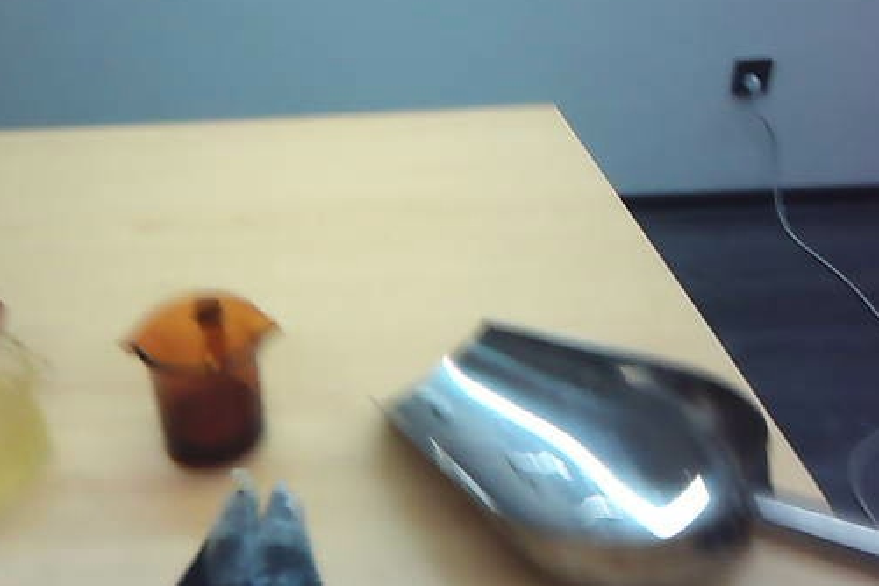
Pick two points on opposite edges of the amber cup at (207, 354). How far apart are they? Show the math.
True size ≈ 8.0 cm
Opposite edges: (183, 296), (248, 453)
Apparent size = √((248 - 183)² + (453 - 296)²) = 170 px
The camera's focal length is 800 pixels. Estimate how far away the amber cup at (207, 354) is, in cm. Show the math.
Depth = focal length · true size / apparent size = 800 · 8.0 / 170 = 37.6 cm
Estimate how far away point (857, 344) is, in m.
1.604
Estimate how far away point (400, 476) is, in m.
0.367
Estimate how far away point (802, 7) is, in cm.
188.1
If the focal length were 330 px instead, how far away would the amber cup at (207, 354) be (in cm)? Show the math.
Depth = focal length · true size / apparent size = 330 · 8.0 / 170 = 15.5 cm
